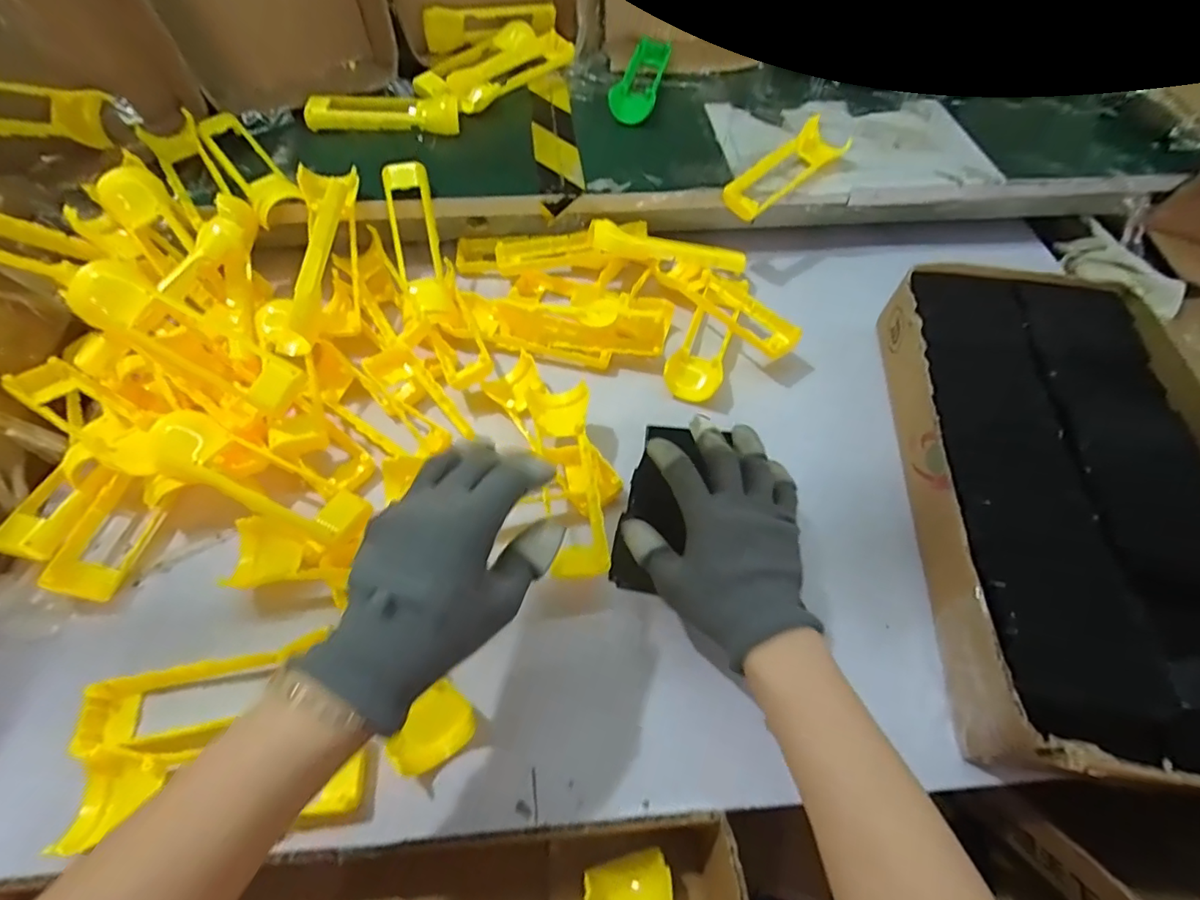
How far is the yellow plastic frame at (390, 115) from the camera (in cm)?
62.1
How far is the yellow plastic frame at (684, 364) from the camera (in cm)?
54.8
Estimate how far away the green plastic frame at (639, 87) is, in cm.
67.2
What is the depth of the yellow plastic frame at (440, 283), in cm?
53.8
